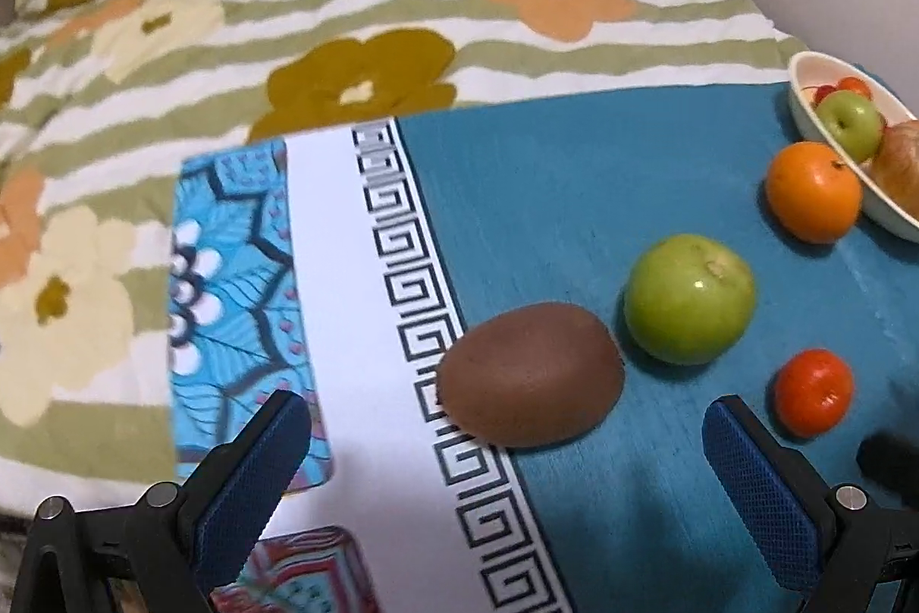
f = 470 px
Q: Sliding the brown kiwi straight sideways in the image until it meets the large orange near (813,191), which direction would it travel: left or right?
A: right
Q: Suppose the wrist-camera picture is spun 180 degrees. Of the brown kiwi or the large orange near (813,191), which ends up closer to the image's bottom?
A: the large orange
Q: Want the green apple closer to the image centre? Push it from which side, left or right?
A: right
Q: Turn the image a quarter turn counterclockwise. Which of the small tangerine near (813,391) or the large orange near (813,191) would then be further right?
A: the small tangerine
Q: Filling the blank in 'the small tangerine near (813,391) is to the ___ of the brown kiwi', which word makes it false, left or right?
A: left
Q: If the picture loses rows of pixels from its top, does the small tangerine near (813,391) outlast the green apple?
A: yes
